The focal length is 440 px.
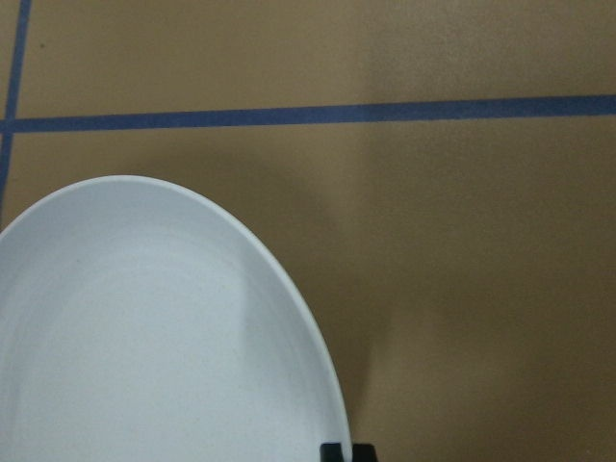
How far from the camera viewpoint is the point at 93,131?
298mm

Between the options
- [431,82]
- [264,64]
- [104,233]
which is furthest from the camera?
[264,64]

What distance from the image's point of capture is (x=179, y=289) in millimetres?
209

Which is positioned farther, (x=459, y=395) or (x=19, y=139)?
(x=19, y=139)

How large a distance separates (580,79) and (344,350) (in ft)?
0.604

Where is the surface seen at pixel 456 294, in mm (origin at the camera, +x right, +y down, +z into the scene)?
(75, 33, 227)

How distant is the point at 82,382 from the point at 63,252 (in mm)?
66

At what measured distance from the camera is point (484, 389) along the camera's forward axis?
0.718ft

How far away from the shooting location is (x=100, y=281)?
0.221 metres

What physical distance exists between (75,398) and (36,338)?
38mm

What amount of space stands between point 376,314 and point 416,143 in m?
0.094

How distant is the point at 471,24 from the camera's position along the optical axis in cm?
24.1

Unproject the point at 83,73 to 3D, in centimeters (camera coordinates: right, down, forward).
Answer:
(-15.6, -10.8, 30.6)

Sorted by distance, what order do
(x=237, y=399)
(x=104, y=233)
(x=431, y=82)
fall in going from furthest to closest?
1. (x=431, y=82)
2. (x=104, y=233)
3. (x=237, y=399)

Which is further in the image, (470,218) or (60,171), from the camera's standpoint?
(60,171)

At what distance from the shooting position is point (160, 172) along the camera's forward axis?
0.278 meters

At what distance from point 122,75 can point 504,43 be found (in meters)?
0.236

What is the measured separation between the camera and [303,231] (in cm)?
25.2

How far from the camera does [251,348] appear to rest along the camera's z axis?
0.196 m

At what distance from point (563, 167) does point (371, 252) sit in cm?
10.4

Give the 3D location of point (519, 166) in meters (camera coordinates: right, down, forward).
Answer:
(0.107, -0.032, 0.226)

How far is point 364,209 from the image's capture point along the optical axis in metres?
0.244

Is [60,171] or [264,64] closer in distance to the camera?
[264,64]
